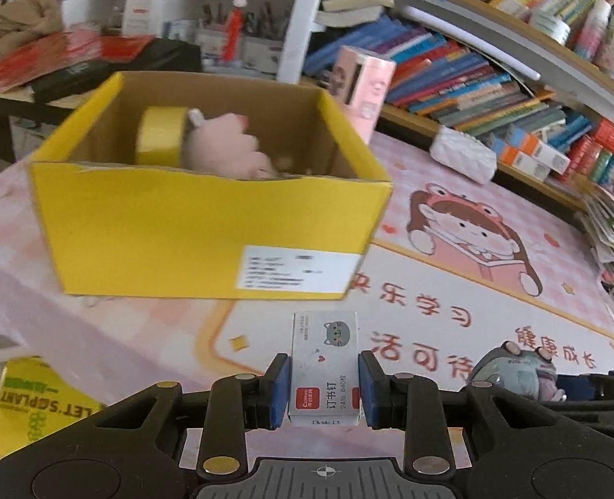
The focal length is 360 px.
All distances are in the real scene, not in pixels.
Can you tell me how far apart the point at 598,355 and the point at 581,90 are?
684 millimetres

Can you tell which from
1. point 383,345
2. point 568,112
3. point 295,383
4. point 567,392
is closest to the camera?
point 295,383

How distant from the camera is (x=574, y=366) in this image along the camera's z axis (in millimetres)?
301

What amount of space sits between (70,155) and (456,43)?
27.45 inches

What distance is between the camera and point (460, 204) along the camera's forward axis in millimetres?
514

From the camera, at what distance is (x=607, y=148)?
0.603 metres

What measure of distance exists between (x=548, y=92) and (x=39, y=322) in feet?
2.953

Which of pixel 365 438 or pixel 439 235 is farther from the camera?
pixel 439 235

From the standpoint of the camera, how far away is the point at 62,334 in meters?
0.241

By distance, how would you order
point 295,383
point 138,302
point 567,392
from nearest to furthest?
1. point 295,383
2. point 567,392
3. point 138,302

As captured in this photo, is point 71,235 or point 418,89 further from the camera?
point 418,89

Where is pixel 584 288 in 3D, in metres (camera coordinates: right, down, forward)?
(0.435, 0.053, 0.437)

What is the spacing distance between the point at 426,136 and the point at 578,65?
14.60 inches

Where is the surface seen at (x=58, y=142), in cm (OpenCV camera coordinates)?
(-17.2, -7.7, 19.7)

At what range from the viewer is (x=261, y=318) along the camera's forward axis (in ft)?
0.882

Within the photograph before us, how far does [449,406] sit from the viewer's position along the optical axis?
8.6cm

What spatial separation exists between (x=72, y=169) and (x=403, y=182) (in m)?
0.445

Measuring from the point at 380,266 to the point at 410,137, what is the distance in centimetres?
42.9

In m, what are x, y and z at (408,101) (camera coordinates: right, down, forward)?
(0.210, -0.316, 0.692)

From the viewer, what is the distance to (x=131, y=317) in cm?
24.0

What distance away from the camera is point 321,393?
124 mm

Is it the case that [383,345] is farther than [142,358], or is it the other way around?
[383,345]

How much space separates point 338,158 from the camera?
0.316 meters
